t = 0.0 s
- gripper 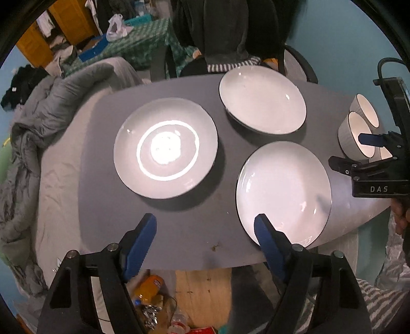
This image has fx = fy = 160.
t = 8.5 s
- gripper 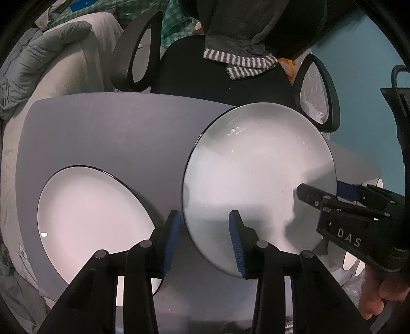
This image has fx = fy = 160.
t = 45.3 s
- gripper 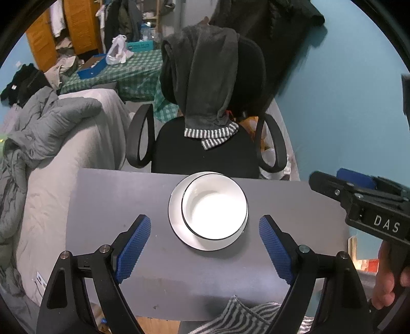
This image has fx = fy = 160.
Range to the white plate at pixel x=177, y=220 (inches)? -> 12.2 inches
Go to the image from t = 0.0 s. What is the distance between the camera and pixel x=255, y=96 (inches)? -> 10.7 inches
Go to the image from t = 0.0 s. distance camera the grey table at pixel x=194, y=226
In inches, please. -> 9.1 inches
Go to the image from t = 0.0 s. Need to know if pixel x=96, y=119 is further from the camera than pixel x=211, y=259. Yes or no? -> yes
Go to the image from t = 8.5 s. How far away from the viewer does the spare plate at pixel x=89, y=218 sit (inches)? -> 5.7 inches
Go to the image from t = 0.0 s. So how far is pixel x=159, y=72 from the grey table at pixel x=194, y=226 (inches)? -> 17.7 inches
